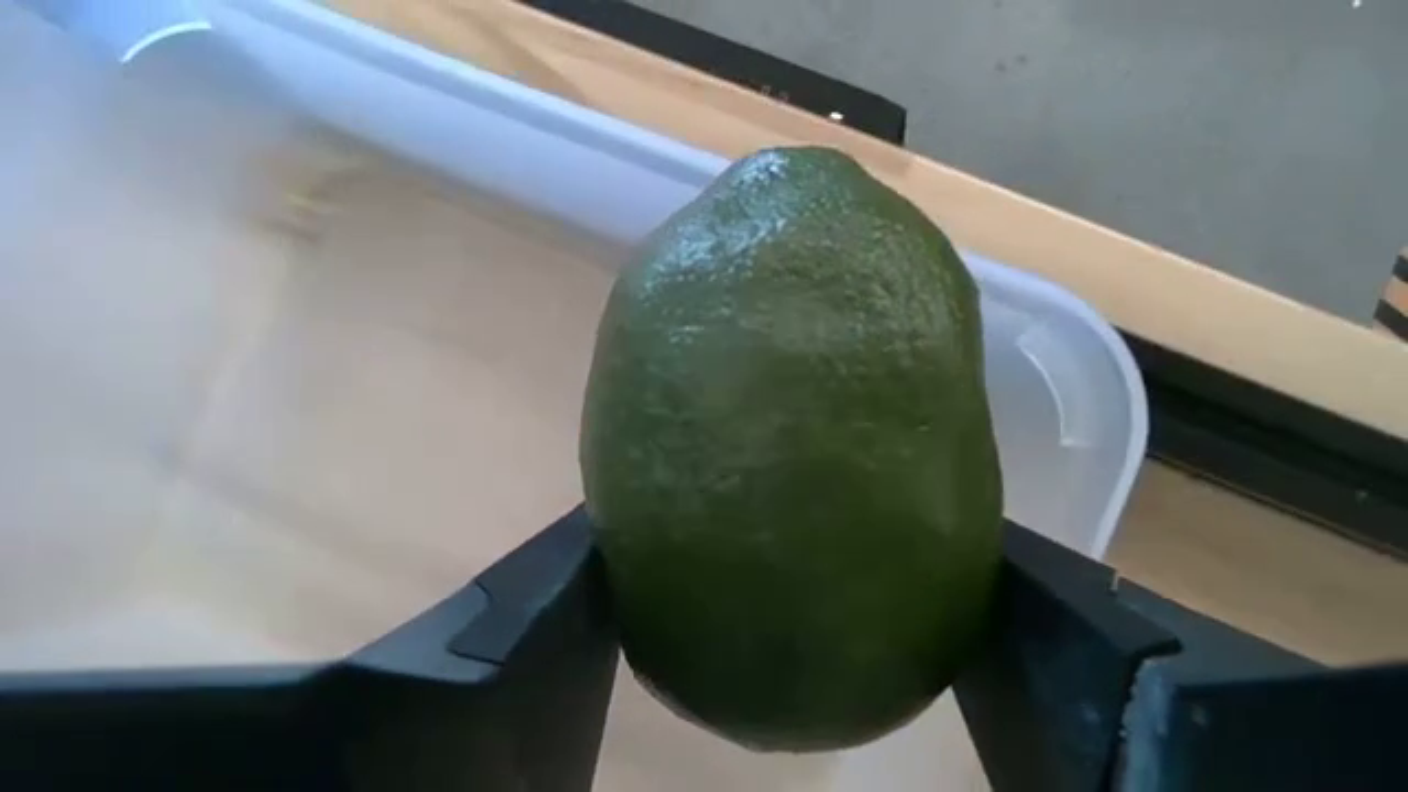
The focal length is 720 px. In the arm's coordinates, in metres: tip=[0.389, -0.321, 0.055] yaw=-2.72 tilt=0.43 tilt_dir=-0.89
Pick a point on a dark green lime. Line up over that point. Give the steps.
Dark green lime: at (795, 441)
Spot straight below the gripper: (786, 519)
Gap right in the picture ≈ 0.002 m
Gap up in the picture ≈ 0.012 m
Picture right, in the arm's axes = (cos(yaw), sin(yaw)) = (cos(-2.72), sin(-2.72)) = (-0.912, -0.409)
Picture up, in the arm's axes = (-sin(yaw), cos(yaw)) = (0.409, -0.912)
Move = gap right × picture right + gap up × picture up = 0.002 × (-0.912, -0.409) + 0.012 × (0.409, -0.912) = (0.003, -0.012) m
Target = tip + move = (0.389, -0.321) + (0.003, -0.012) = (0.392, -0.333) m
Distance to move = √(0.003² + (-0.012)²) = 0.012 m
Lined up already (within 0.02 m)? 0.012 < 0.02, so yes
